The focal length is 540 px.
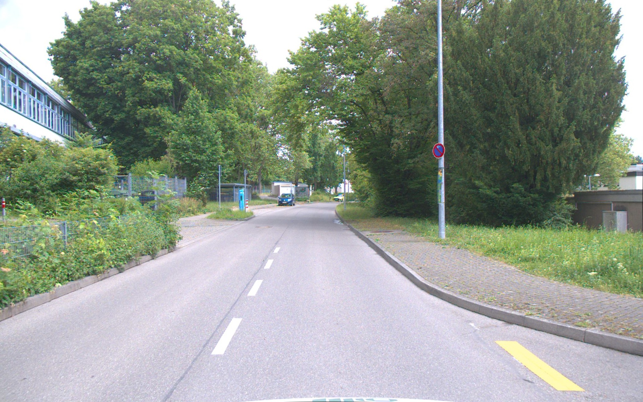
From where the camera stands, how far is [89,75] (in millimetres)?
48947

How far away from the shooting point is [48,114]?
43304mm

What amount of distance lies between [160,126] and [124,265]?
49.3 metres

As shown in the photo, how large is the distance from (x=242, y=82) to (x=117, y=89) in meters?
15.8

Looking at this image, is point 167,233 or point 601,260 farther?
point 167,233

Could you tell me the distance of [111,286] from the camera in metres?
9.05

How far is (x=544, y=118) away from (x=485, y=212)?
22.5 feet

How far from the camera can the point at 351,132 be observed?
29.3 meters

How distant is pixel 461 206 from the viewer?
916 inches

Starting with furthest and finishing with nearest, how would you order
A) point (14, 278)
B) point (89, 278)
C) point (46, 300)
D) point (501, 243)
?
point (501, 243)
point (89, 278)
point (46, 300)
point (14, 278)

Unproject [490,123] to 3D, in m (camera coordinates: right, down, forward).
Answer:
(5.63, -2.45, 18.63)

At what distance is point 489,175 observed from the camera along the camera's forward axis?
18969 millimetres

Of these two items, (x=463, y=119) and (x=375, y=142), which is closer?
(x=463, y=119)

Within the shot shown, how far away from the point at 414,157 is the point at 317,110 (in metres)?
6.16

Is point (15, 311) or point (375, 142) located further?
point (375, 142)

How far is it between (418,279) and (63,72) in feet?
167

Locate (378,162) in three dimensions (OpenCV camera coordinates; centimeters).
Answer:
(287, -182, 2985)

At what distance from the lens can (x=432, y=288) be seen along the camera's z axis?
892cm

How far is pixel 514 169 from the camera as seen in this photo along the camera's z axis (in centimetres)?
1998

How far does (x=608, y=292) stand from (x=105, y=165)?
77.9 ft

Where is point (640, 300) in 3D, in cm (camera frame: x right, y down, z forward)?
(421, 132, 726)

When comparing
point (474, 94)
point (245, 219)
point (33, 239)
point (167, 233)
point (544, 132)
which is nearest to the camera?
point (33, 239)

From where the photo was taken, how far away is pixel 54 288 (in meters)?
7.76
